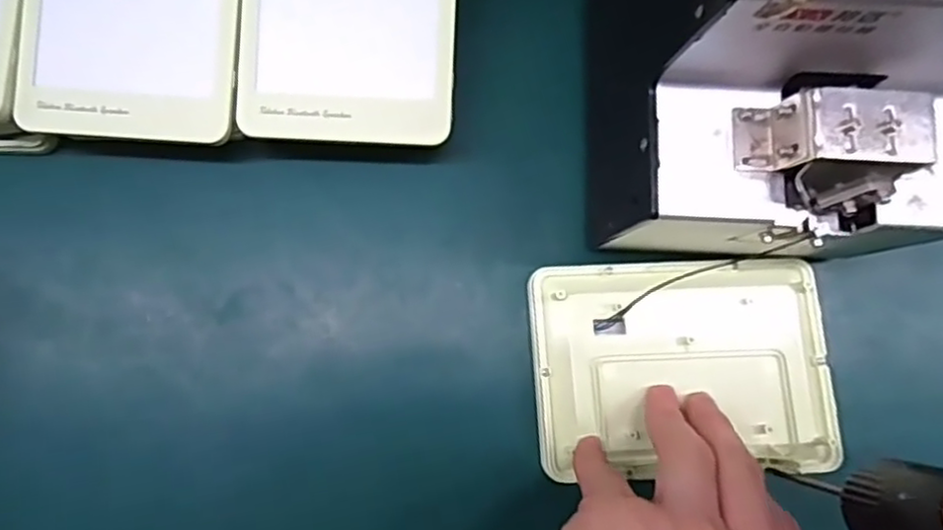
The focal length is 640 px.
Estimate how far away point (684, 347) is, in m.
0.287
